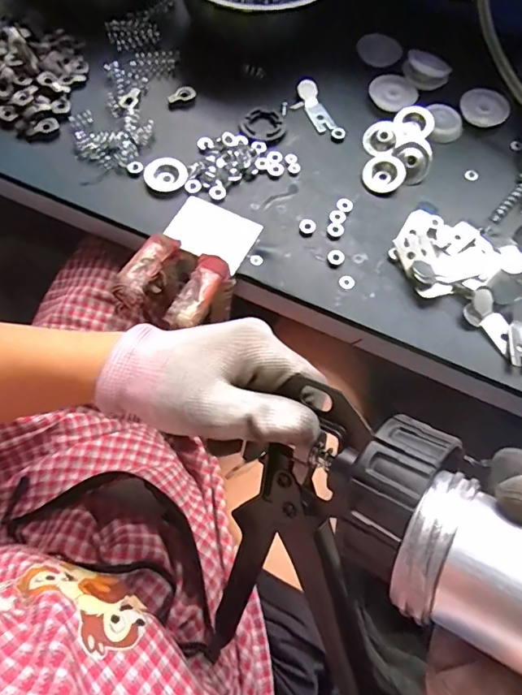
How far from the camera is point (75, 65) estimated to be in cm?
46.1

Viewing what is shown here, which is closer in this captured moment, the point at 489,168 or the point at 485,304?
the point at 485,304

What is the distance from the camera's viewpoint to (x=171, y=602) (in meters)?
0.320

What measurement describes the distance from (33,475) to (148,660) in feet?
0.614

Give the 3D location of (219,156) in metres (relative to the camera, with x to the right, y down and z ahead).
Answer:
(-0.040, -0.181, 0.430)

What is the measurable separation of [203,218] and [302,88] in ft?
0.618

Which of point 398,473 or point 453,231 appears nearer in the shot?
point 398,473

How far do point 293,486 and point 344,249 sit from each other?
244mm

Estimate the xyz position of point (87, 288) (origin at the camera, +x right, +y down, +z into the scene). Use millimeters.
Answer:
(-167, -57, 438)

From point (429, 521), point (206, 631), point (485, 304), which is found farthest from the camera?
point (485, 304)

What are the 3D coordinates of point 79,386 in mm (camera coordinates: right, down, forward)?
(-106, 22, 264)

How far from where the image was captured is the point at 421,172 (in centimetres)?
44.1

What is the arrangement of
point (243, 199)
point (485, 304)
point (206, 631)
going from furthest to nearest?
point (243, 199)
point (485, 304)
point (206, 631)

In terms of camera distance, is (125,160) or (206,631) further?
(125,160)

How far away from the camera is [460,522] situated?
164mm

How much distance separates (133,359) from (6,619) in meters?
0.144

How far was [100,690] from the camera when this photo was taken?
0.215 metres

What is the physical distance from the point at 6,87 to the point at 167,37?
0.175 meters

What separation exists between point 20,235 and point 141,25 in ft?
1.648

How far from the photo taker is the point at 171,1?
496 millimetres

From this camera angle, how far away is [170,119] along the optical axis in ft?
1.486

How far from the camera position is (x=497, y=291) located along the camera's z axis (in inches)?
15.25

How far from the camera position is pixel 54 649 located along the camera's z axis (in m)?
0.208
